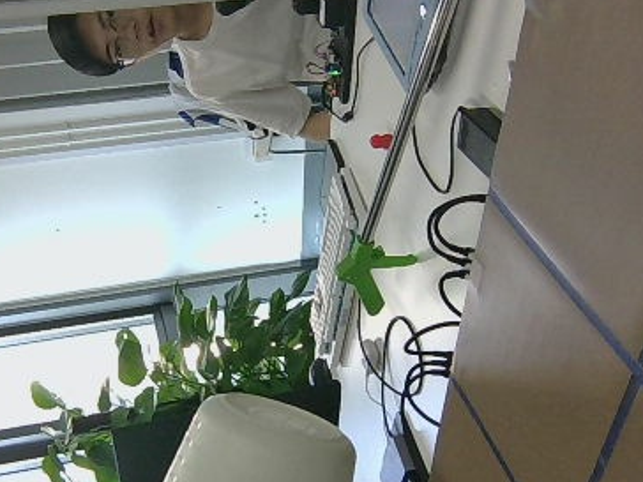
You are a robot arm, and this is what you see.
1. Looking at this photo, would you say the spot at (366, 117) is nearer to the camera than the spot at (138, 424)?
No.
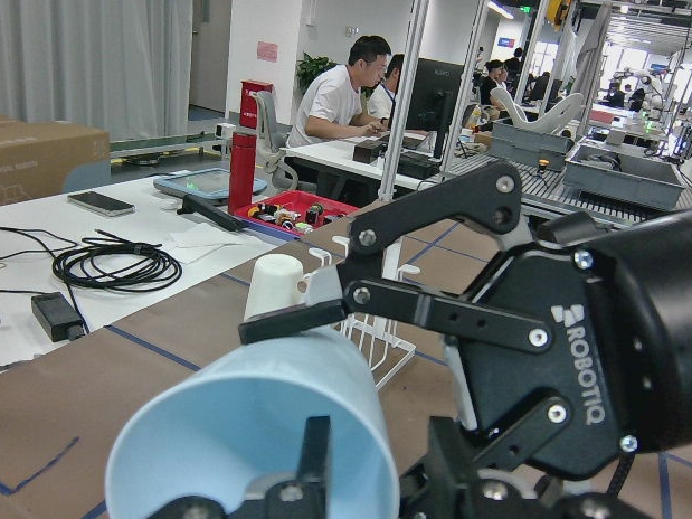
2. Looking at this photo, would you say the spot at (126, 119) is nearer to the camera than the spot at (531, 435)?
No.
